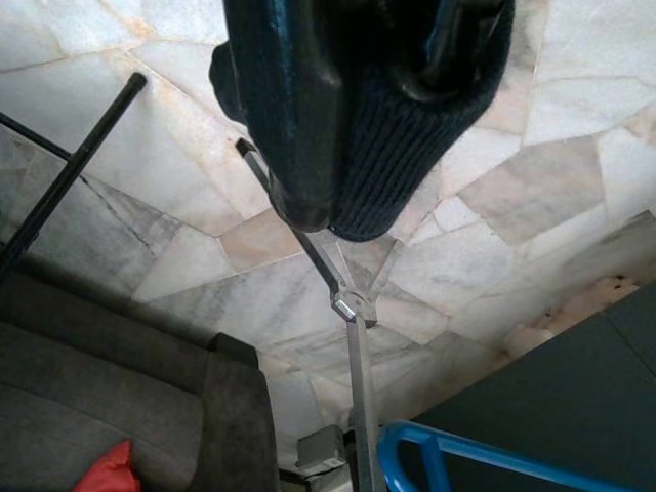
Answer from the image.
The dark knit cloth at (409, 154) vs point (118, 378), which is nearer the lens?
I'd say the dark knit cloth at (409, 154).
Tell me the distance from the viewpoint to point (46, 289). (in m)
I'd estimate 0.805 metres.
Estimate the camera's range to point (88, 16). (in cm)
Close to 60.7 centimetres.
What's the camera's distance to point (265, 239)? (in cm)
Its depth is about 89.8 centimetres.
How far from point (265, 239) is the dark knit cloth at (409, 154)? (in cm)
Roughly 84.6 centimetres.
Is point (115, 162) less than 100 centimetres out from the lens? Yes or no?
Yes
